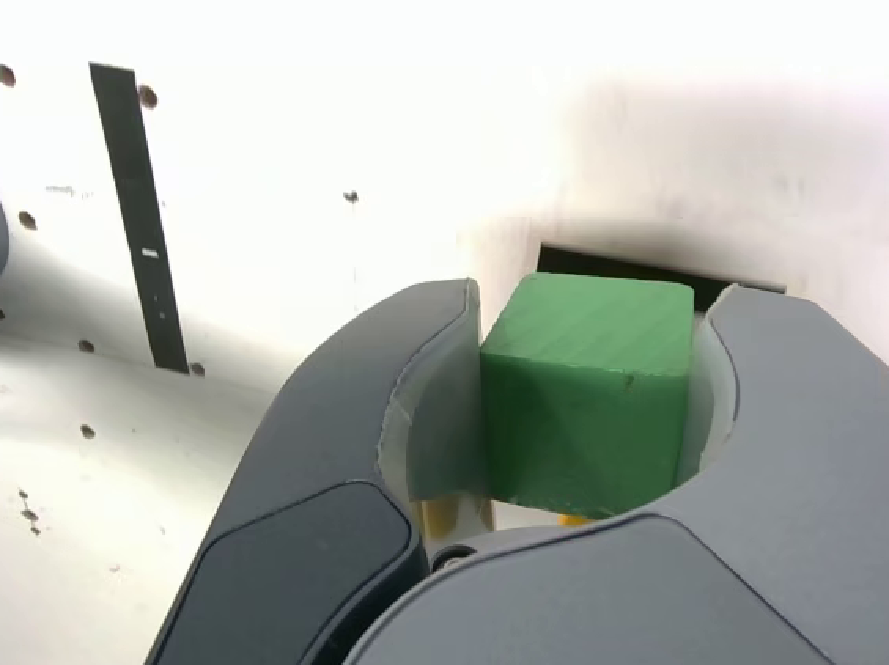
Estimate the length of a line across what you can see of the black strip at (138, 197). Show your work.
Physical size ≈ 14.7 cm
Edge pixels: (111, 69), (176, 370)
Size in the image = √((176 - 111)² + (370 - 69)²) = 308 px
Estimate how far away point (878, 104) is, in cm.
20.1
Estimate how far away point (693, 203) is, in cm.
22.9
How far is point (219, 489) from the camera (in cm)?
36.8
